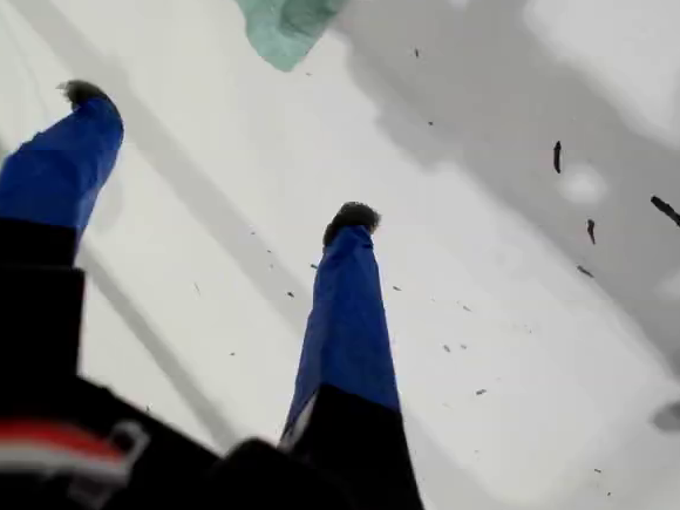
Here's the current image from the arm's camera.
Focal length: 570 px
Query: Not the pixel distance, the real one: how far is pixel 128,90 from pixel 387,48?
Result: about 164 millimetres
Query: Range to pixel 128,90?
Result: about 312 millimetres
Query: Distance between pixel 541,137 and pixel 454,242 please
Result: about 55 millimetres
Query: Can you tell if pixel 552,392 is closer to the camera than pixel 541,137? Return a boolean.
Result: false
